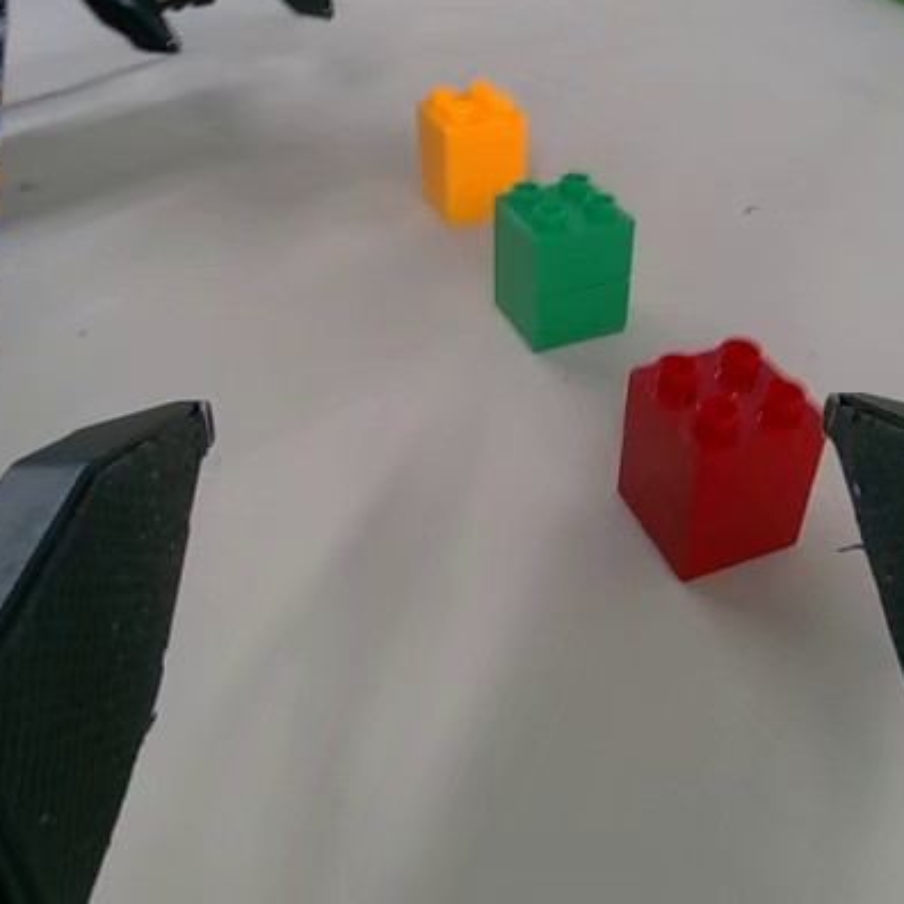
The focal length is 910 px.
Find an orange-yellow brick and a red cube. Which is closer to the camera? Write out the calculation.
Orange-yellow brick: pixel (473, 133), depth ≈ 31.1 cm
Red cube: pixel (720, 434), depth ≈ 17.8 cm
Comparison: 17.8 < 31.1
Closer to the camera: red cube
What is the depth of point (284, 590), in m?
0.196
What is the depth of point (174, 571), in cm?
8.9
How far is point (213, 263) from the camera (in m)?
0.309
